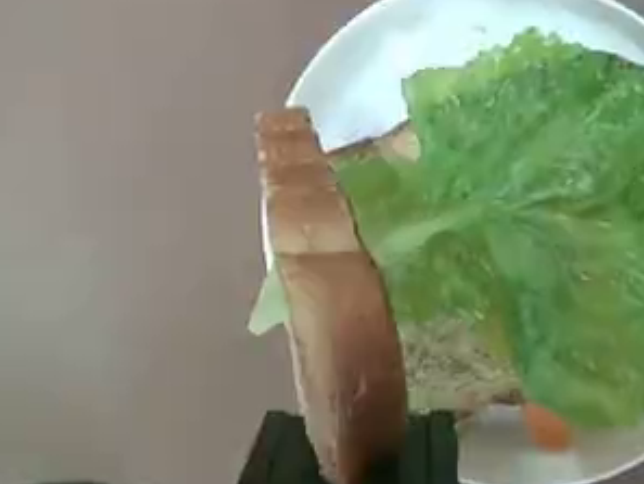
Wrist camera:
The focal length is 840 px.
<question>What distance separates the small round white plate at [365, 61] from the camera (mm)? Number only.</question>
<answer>314</answer>
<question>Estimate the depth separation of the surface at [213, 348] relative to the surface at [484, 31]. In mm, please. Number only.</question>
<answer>99</answer>
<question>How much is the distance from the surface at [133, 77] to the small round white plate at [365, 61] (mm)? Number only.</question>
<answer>131</answer>
